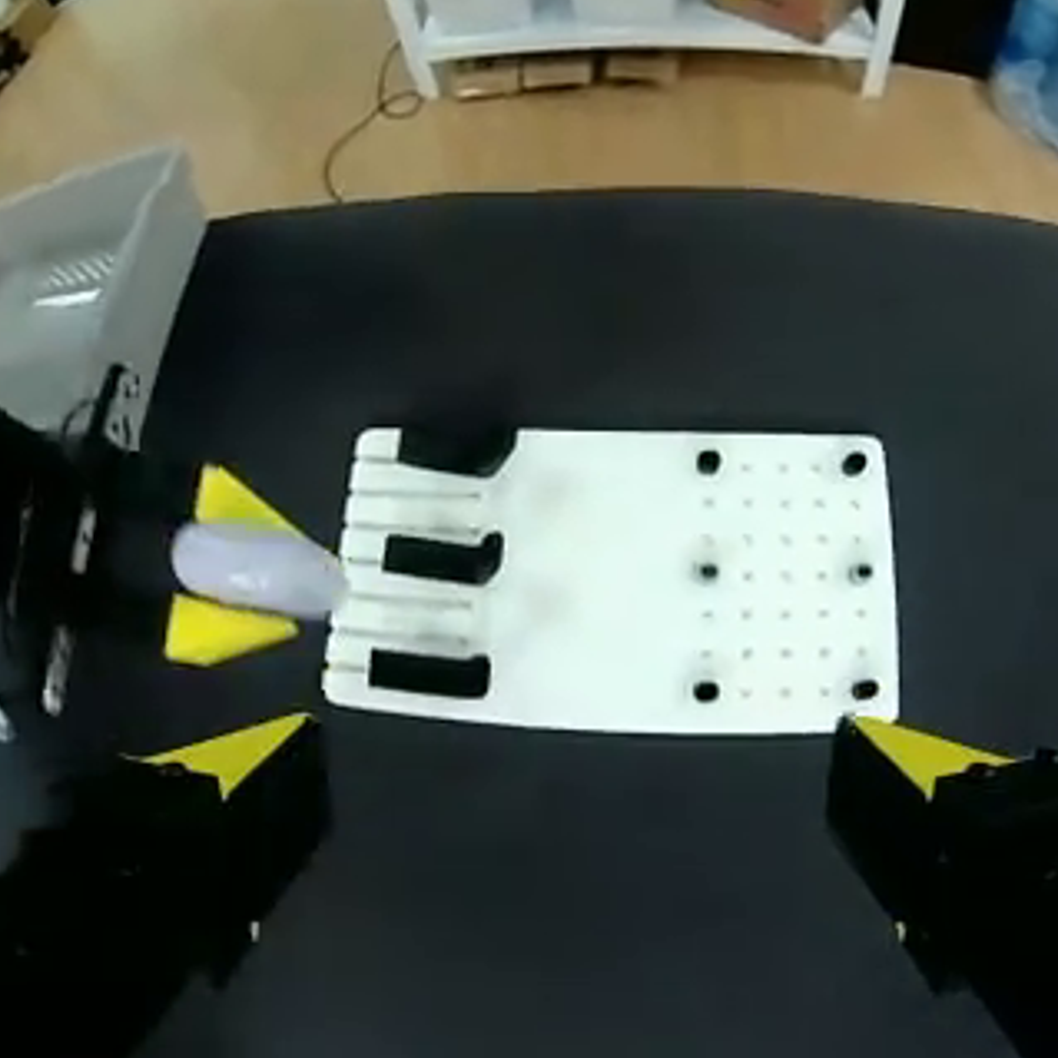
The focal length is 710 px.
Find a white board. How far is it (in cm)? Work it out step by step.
Location: (655, 585)
Endpoints: (611, 732), (617, 434)
Size in the image = sqrt((617 - 611)**2 + (732 - 434)**2) = 298 px
Actual size ~ 15.6 cm
Distance = focal length * actual size / size in the image = 710 * 15.6 / 298 = 37.2 cm
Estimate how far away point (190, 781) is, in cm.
7.2
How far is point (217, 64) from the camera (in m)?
1.799
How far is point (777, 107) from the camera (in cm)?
148.8
